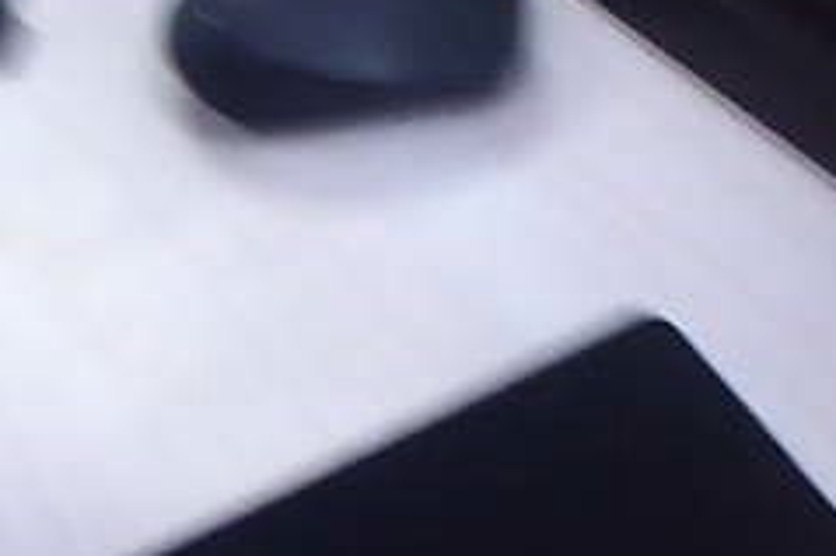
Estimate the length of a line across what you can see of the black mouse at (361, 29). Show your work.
Physical size: about 9.2 cm
Opposite edges: (169, 29), (519, 29)
Size in pixels = 519 - 169 = 350 px
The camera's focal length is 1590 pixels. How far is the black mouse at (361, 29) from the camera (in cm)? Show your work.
Distance from the camera = focal length * physical size / size in pixels = 1590 * 9.2 / 350 = 41.8 cm
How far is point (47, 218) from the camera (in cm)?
40.9
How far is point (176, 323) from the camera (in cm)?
38.5
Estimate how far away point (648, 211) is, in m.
0.399
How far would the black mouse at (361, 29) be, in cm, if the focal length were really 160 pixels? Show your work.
Distance from the camera = focal length * physical size / size in pixels = 160 * 9.2 / 350 = 4.2 cm
